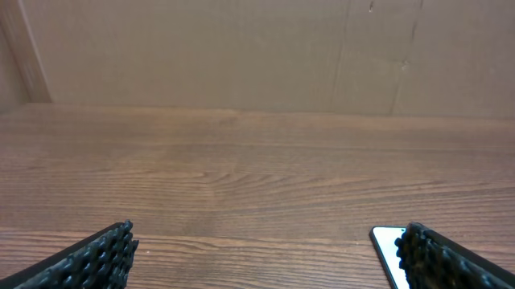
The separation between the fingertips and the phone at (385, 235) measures 265mm.
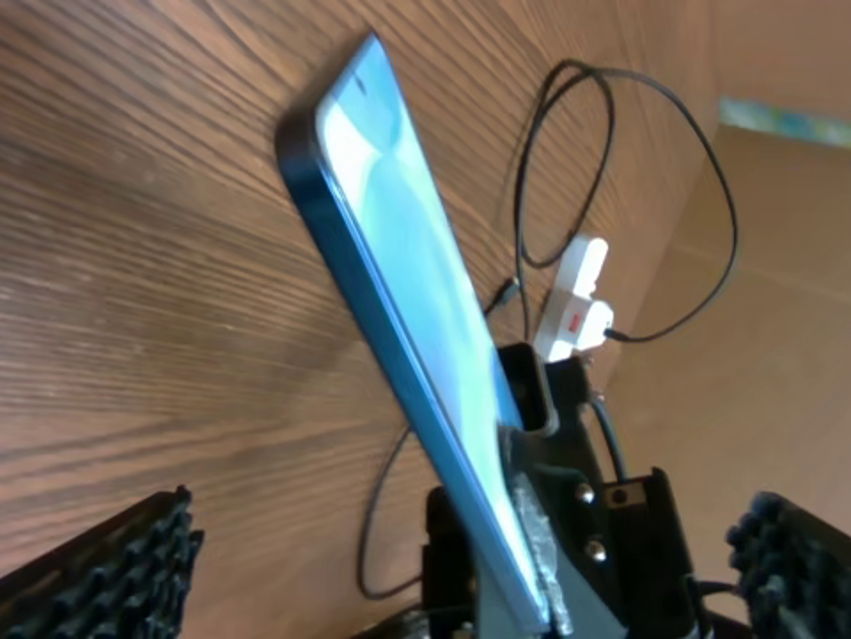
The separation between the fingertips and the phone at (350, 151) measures 63mm.
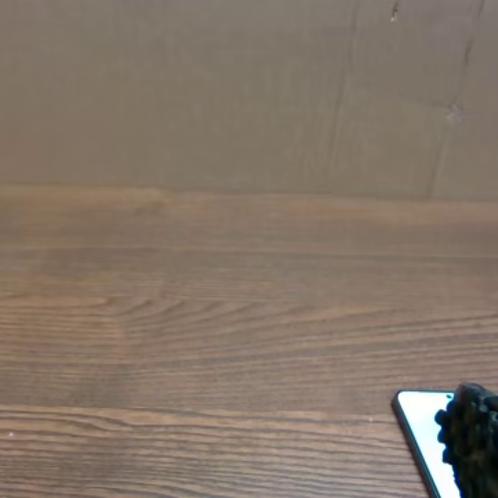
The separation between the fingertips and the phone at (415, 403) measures 264mm.
